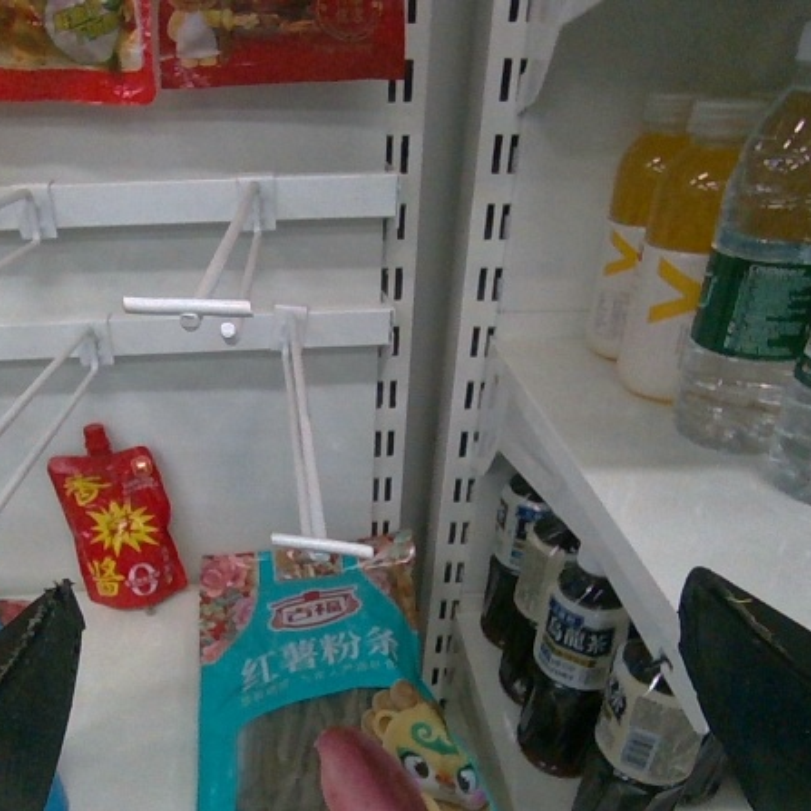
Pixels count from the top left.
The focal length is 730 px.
Going by the hand-eye camera, the hand must shift toward the teal snack bag near (331, 726) down.
The camera is separated from the teal snack bag near (331, 726) by 49.8 cm.
